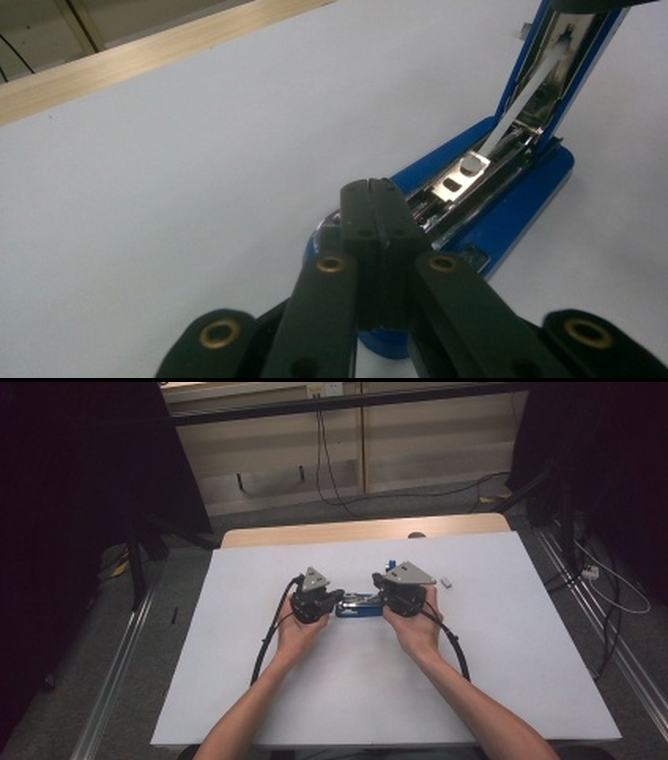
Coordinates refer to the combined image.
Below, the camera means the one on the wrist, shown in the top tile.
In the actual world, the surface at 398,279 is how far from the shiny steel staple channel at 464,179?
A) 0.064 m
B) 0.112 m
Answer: A
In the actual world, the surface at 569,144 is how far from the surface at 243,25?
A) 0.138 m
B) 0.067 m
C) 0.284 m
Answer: C
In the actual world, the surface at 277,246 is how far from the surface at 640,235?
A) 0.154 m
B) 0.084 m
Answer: A
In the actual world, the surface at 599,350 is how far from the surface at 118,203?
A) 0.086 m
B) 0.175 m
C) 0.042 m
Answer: B
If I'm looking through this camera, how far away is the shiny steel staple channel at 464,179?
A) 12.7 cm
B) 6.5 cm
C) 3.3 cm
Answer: A
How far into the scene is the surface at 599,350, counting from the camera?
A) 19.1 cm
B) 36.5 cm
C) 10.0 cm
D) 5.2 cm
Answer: D
